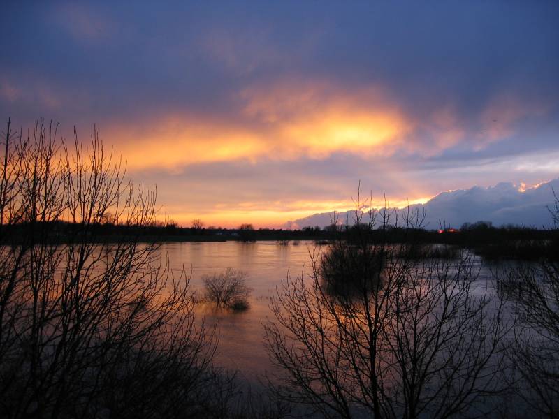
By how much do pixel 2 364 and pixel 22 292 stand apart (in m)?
0.88

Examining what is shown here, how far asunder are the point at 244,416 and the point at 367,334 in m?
5.57

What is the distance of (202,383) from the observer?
1086 cm

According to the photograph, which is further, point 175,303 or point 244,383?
point 244,383

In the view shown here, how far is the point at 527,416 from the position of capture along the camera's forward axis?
11055mm

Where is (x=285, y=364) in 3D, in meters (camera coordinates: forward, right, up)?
(8.59, 0.13, -3.30)

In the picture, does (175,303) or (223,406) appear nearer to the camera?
(175,303)

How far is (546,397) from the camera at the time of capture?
11758 mm

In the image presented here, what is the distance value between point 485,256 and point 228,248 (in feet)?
150

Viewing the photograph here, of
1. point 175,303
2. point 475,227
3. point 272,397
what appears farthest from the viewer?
point 475,227

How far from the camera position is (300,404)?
11.9 m

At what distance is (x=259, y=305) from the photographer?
24.2 metres

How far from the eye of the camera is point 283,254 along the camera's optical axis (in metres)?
64.6

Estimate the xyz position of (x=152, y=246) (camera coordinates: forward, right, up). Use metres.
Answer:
(6.91, -2.17, -0.64)

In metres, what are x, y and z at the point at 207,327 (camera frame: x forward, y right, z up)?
(19.25, -3.41, -5.60)

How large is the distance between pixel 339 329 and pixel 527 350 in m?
7.57

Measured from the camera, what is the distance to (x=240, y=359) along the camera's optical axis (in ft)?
49.3

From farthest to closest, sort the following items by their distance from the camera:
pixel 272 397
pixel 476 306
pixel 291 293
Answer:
pixel 291 293 > pixel 476 306 > pixel 272 397

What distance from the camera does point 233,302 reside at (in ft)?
80.2

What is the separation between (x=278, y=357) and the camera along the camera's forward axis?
31.3ft

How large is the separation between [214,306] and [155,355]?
50.5 feet

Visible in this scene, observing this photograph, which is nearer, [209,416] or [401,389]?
[209,416]

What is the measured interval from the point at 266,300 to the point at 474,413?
15.3m
